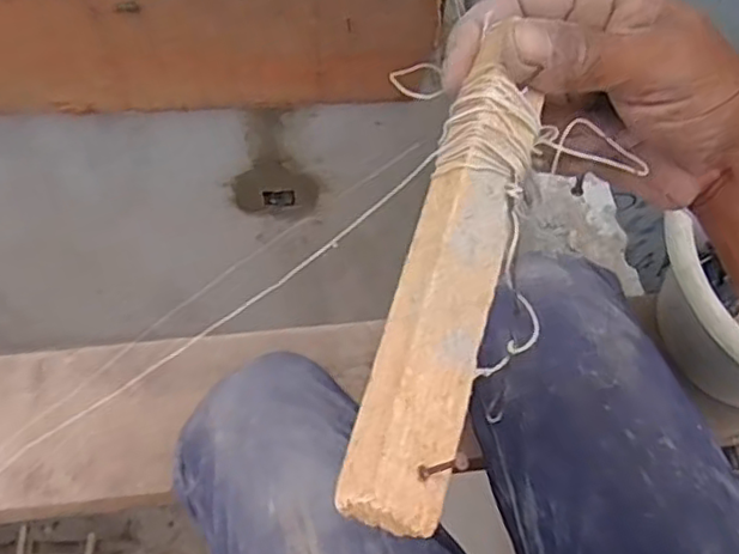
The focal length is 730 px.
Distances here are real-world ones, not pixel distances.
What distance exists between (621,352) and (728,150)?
265 millimetres

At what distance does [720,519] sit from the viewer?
18.78 inches

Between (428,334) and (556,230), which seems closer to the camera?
(428,334)

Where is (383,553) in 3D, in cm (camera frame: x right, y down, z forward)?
(0.9, 18.3, 48.7)

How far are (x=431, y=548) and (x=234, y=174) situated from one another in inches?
44.03

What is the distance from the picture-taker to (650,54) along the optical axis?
276 millimetres

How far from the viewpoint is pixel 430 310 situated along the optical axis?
9.46 inches

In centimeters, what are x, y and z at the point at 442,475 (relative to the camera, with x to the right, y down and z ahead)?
(2.3, 6.2, 22.9)

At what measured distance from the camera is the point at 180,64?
1.155 meters

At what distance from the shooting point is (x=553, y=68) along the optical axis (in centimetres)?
27.7

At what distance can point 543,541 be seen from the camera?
0.527 meters

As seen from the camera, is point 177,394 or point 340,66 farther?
point 340,66

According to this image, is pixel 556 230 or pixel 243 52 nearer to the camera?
pixel 556 230

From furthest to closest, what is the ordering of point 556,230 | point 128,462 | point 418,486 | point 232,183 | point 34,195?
1. point 232,183
2. point 34,195
3. point 556,230
4. point 128,462
5. point 418,486

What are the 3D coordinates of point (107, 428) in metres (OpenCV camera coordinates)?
(-0.235, 0.136, 0.657)

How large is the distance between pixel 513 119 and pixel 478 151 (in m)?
0.022

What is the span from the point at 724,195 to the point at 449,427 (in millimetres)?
185

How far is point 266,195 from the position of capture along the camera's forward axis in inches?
62.52

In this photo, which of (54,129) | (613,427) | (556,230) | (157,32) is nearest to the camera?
(613,427)

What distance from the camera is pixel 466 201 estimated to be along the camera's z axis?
0.258m

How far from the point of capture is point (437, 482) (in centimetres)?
22.8

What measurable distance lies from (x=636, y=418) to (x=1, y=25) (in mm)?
985

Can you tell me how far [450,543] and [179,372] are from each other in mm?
289
